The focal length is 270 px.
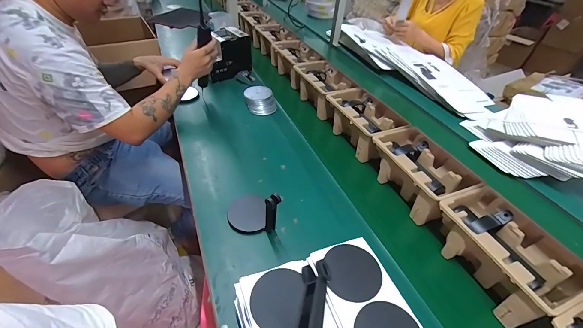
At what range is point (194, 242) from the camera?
124.2cm

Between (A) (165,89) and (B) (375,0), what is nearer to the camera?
(A) (165,89)

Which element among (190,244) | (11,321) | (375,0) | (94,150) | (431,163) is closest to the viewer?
(11,321)

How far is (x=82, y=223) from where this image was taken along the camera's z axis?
76.7 cm

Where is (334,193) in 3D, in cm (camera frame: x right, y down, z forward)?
(10.3, 7.2, 65.8)

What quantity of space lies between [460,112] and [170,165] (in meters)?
1.064

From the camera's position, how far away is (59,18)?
0.701 m

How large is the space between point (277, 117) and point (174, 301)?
710 millimetres

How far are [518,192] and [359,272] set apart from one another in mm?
642

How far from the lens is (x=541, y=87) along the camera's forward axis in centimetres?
200.5

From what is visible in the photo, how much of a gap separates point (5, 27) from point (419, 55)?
1.436m

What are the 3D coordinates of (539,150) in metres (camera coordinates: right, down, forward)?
(0.714, -0.039, 0.786)

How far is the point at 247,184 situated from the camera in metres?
0.658

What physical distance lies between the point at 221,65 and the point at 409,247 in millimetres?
879

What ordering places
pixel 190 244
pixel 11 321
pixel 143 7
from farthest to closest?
pixel 143 7
pixel 190 244
pixel 11 321

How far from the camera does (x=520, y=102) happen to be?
973mm

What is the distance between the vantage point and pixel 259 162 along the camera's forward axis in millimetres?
728

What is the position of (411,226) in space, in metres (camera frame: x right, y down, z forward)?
(0.287, 0.149, 0.653)

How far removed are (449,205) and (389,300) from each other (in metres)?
0.243

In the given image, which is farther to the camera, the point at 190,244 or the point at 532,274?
the point at 190,244

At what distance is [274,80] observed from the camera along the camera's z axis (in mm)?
1314

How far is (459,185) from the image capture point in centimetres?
60.1

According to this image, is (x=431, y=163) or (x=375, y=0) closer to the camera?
(x=431, y=163)
